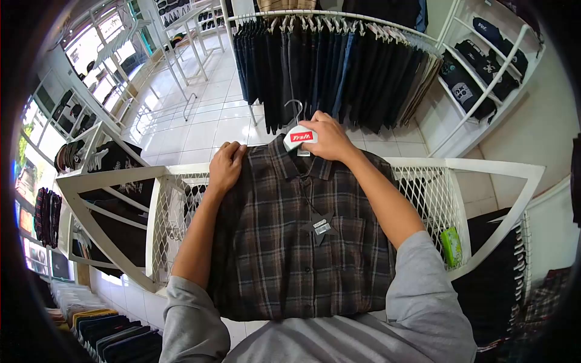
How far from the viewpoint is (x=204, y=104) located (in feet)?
6.49

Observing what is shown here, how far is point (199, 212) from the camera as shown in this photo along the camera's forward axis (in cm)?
33.4

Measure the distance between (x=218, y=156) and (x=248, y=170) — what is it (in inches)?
3.19

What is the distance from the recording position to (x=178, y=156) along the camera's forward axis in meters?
1.71

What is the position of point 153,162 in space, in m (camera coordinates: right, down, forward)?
(-1.689, -0.200, 1.641)

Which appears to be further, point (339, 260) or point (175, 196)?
point (175, 196)

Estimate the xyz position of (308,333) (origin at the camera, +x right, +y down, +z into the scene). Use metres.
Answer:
(0.013, 0.277, 0.252)

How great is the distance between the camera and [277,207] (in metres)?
0.43

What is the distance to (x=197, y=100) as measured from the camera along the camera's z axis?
78.19 inches

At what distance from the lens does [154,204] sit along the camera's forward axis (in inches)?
16.74

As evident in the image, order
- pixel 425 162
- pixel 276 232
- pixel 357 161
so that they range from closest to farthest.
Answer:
pixel 357 161, pixel 276 232, pixel 425 162

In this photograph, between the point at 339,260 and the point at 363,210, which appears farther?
the point at 363,210

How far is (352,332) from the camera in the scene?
0.23m

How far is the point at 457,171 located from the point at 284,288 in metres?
0.64

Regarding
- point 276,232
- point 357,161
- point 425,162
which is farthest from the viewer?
point 425,162

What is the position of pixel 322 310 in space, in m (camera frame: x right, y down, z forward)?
(0.048, 0.287, 0.338)

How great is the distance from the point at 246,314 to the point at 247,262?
12.6cm

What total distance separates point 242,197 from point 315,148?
200 mm

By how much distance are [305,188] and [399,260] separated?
0.27 metres

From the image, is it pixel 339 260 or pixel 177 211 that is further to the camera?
pixel 177 211

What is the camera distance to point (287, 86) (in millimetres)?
1206

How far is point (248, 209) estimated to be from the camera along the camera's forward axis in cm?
40.6

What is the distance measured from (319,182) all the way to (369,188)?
0.14 metres
